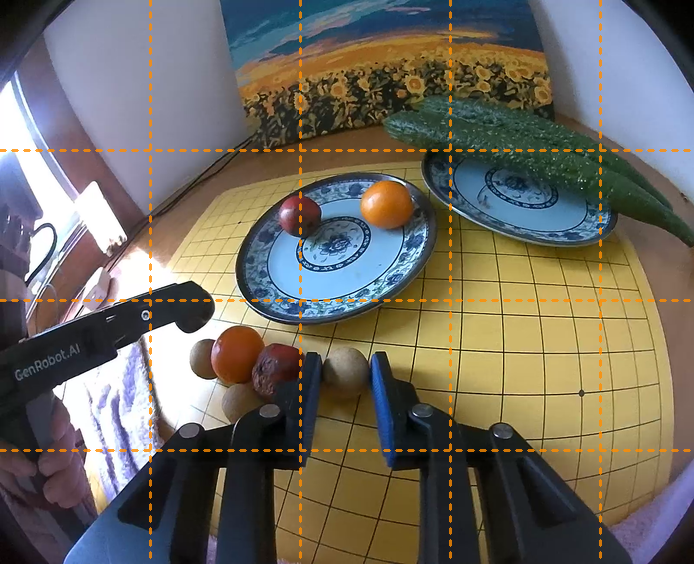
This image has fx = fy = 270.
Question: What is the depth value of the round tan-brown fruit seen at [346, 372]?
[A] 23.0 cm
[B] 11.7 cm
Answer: [B]

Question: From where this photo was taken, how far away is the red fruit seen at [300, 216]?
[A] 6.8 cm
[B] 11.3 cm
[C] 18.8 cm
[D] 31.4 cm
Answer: [C]

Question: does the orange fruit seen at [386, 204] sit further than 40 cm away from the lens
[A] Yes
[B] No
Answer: [B]

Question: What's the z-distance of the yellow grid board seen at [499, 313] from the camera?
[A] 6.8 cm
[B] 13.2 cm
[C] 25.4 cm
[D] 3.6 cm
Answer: [B]

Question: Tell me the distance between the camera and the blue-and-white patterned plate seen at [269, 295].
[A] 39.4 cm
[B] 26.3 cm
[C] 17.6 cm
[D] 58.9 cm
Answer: [C]

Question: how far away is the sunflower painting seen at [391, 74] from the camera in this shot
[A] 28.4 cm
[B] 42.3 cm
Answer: [A]

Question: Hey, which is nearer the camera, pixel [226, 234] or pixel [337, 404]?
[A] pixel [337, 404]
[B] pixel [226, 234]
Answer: [A]

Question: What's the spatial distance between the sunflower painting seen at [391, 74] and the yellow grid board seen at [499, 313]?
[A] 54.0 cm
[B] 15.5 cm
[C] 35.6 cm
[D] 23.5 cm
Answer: [C]

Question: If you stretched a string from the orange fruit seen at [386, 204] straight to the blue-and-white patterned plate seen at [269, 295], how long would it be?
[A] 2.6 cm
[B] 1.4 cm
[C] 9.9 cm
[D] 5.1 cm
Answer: [C]

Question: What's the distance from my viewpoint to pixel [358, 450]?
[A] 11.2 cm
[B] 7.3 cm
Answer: [A]

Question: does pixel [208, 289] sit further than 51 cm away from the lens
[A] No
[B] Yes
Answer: [A]

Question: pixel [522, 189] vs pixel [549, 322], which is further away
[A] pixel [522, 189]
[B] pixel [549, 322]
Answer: [A]

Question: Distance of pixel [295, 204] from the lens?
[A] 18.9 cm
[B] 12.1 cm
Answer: [A]

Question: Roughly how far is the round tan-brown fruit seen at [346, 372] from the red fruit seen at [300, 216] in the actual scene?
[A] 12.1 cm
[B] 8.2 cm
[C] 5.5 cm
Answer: [A]

